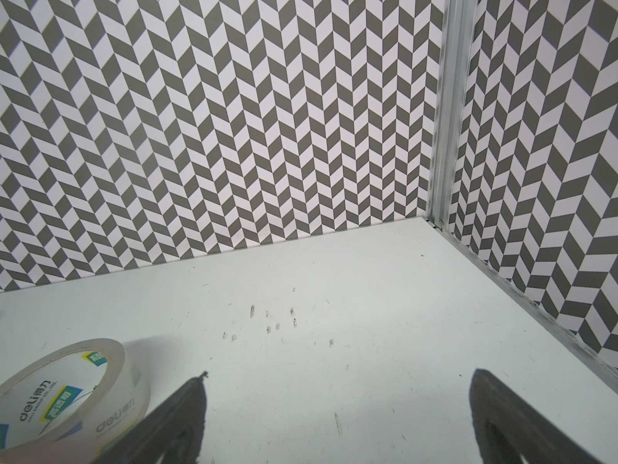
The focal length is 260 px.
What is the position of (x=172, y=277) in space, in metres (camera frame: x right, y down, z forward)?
(-0.209, 0.067, 0.407)

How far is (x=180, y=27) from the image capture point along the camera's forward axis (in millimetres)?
352

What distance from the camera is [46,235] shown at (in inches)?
17.35

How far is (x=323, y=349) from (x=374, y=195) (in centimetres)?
30.9

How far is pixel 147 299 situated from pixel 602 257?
54.5 centimetres

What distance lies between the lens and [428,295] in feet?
1.022

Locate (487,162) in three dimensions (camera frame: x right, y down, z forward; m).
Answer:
(0.263, -0.096, 0.371)

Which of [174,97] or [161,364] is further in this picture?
[174,97]

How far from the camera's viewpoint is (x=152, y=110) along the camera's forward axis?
1.273 feet

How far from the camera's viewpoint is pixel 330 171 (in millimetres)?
461

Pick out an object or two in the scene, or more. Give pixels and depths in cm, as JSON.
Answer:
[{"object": "tape roll", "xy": [44, 397], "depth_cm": 23.9}]

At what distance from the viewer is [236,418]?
0.724 ft

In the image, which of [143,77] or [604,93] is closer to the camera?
[604,93]

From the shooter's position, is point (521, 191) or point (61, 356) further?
point (521, 191)

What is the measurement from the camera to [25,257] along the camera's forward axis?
449 mm

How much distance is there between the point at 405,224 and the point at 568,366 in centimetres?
27.9

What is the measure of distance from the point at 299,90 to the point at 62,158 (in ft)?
1.188

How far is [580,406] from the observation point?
194 mm
